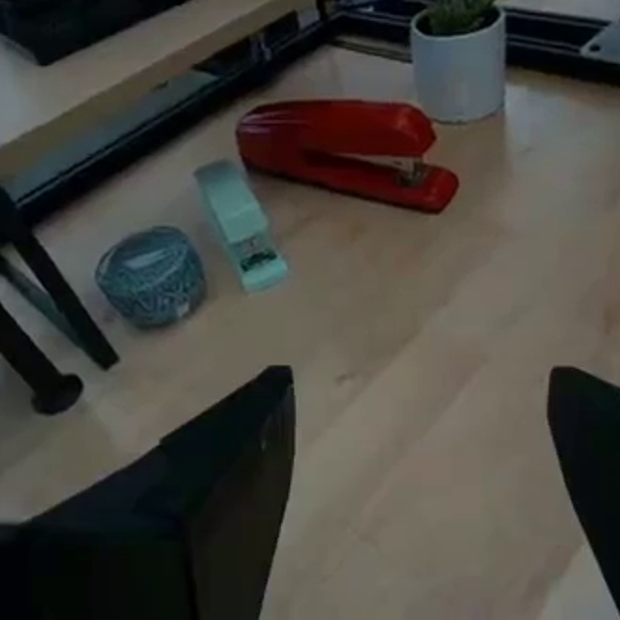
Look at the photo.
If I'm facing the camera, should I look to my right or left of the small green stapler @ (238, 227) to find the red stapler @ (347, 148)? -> Left
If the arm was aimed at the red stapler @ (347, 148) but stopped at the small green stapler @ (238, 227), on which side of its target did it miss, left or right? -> Left
